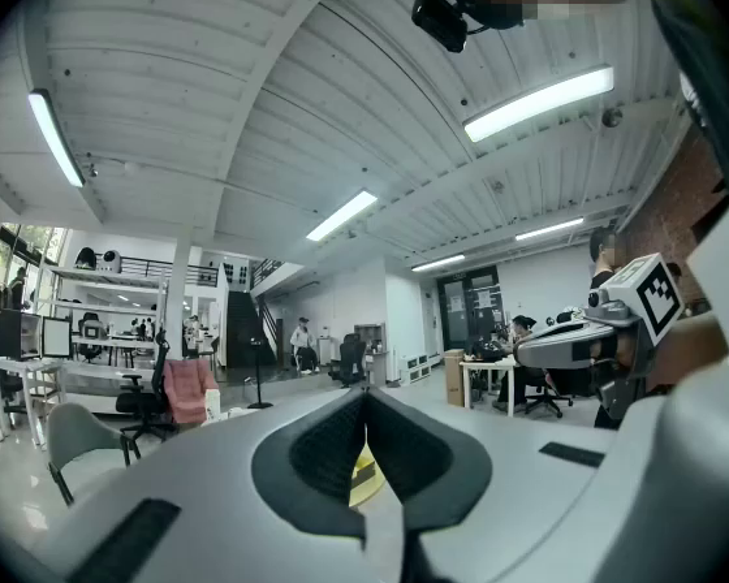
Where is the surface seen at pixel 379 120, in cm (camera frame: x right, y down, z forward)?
(12.9, -145.5, 135.3)

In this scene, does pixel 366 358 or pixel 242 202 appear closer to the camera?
pixel 242 202

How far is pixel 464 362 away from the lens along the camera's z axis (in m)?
2.014

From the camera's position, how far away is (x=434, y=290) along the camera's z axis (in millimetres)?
5870

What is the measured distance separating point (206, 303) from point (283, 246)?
5918 mm

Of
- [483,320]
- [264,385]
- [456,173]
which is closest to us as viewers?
[456,173]

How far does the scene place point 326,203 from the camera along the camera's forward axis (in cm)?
250.2

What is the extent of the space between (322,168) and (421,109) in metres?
1.134

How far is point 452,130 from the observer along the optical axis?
4.657ft

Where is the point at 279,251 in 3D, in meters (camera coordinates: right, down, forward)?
(-1.665, -0.776, 3.624)

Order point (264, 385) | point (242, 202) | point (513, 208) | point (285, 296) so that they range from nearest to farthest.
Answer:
point (242, 202) < point (513, 208) < point (264, 385) < point (285, 296)

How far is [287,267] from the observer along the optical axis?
16.175 ft

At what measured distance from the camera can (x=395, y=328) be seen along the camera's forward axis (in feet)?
14.042

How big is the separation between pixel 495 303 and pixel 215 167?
247.85 inches

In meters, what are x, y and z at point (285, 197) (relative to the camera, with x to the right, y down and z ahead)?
(-1.008, -1.211, 2.277)

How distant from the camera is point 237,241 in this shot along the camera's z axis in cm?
309.7

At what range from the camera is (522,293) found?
4.276 m

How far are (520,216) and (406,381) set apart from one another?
3895 mm

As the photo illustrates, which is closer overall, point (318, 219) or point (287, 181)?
point (287, 181)

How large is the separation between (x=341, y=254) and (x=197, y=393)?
3.648 m

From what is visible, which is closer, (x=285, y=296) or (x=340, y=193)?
(x=340, y=193)

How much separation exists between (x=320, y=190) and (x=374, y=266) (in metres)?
2.474

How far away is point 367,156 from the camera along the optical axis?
175.7cm
